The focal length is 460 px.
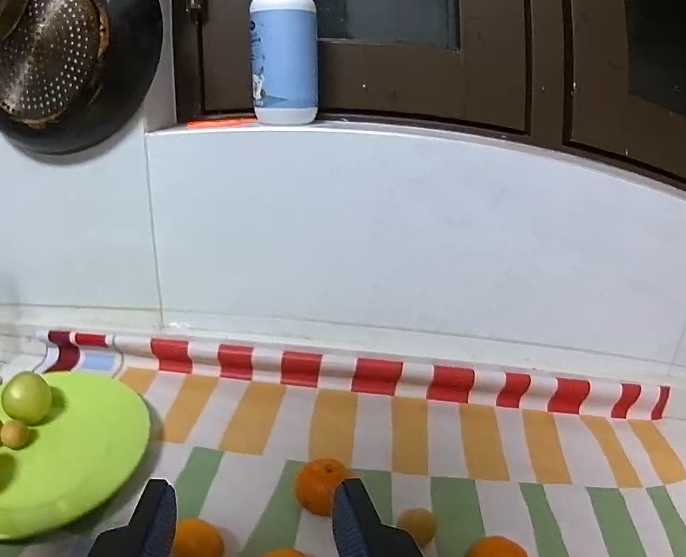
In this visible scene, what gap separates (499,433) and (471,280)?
14.4 cm

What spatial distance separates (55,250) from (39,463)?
0.814ft

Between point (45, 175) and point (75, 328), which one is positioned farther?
point (75, 328)

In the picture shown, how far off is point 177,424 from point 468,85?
435 millimetres

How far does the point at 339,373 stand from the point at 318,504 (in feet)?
0.553

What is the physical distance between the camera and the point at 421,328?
1.457 feet

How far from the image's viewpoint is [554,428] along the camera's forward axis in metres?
0.407

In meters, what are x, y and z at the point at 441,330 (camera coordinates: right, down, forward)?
(0.098, 0.048, 0.444)

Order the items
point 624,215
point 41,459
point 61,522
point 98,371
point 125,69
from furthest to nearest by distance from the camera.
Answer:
point 98,371 → point 624,215 → point 125,69 → point 41,459 → point 61,522

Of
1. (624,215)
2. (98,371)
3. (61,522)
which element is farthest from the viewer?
(98,371)

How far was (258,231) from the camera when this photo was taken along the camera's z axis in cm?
42.1

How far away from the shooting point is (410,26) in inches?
16.66

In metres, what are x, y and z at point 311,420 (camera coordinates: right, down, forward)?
(-0.026, 0.126, 0.393)

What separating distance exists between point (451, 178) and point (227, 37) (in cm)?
26.5

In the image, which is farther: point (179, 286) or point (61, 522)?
point (179, 286)

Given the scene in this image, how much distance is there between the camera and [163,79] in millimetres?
409

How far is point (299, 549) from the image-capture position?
25.9 cm

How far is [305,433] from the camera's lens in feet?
1.236

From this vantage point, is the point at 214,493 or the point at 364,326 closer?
the point at 214,493

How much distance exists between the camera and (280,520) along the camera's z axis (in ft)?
0.920

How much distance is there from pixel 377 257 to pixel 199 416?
219 millimetres

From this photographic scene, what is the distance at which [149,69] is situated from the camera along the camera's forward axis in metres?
0.361

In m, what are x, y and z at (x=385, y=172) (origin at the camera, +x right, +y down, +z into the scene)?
(0.039, -0.094, 0.398)
